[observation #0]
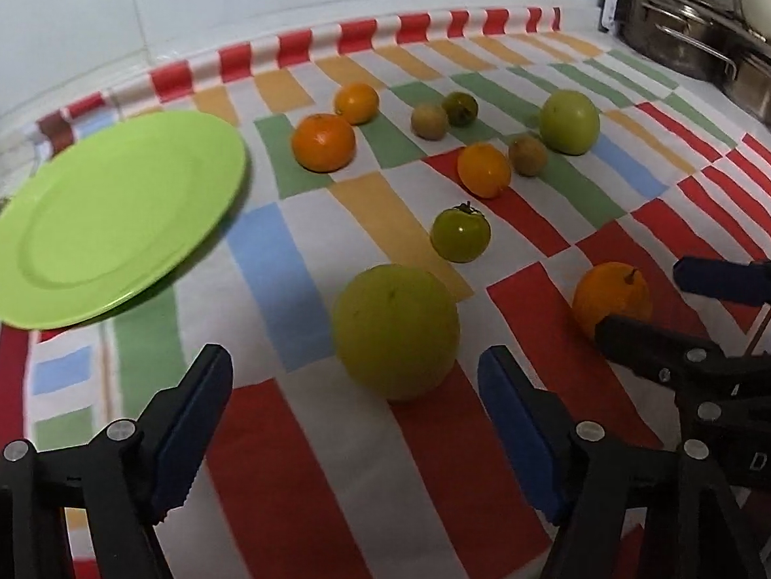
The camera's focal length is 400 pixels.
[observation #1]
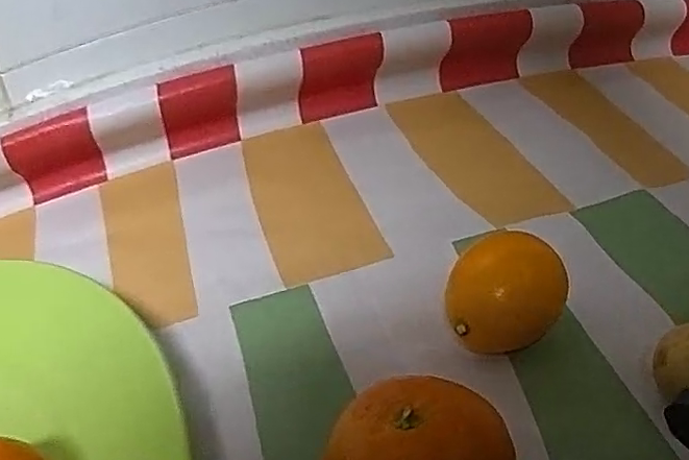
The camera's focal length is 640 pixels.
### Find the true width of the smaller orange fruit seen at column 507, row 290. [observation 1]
Just about 37 mm.

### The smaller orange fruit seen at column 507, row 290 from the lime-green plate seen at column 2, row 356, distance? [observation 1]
~160 mm

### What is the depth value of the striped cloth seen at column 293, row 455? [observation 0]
I'd say 141 mm.

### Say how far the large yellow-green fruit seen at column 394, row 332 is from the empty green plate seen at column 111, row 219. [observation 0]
About 217 mm, straight-line.

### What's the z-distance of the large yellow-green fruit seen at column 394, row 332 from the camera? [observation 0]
I'd say 131 mm.

